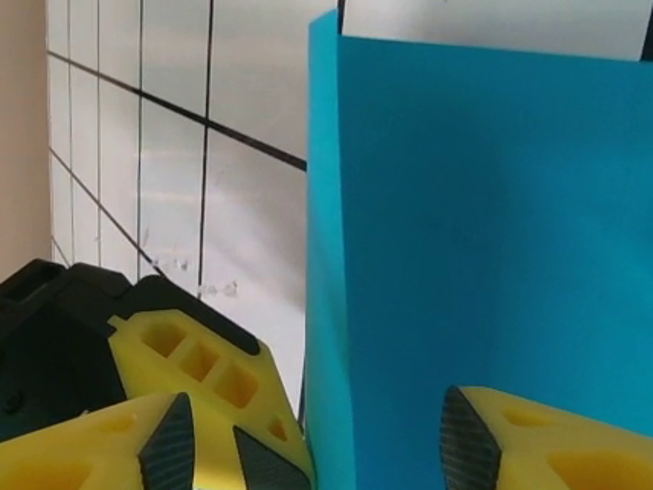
<question>Would the hand remain short of the paper seen at (550, 240) following a 5.7 cm forward move along its axis? Yes or no?</question>
<answer>No.</answer>
<question>how far is the paper seen at (550, 240) off the gripper centerline, left or right in cm? No need to be exact. Count right as positive.</question>
<answer>+5</answer>
<question>Gripper vs the paper seen at (550, 240) in the camera picture: move up or move down to point straight at it?</question>
<answer>up</answer>
